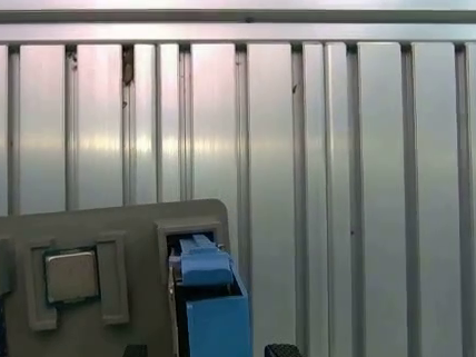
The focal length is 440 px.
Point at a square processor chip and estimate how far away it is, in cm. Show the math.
Position in the image: (70, 276)
Endpoints: (69, 251), (73, 302)
Apparent size = sqrt((73 - 69)^2 + (302 - 251)^2) = 51 px
Physical size: about 3.3 cm
Depth = focal length * physical size / apparent size = 440 * 3.3 / 51 = 28.5 cm
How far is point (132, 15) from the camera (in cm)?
31.4
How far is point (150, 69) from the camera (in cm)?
31.1
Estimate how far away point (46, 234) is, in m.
0.29
